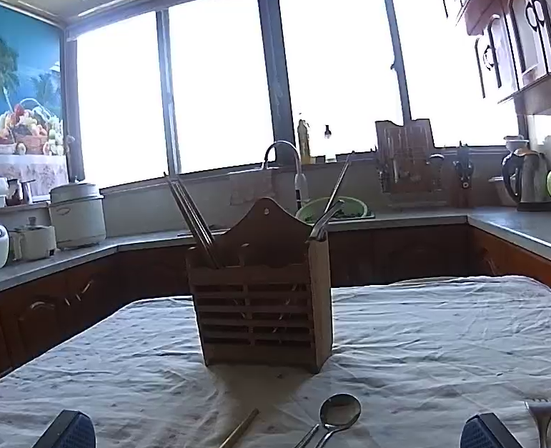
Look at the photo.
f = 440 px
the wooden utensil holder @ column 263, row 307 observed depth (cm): 47.0
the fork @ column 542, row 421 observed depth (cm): 27.0
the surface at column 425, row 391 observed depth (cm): 37.2
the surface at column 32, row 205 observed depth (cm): 201.0
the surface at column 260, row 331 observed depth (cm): 47.6
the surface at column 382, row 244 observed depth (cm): 160.9
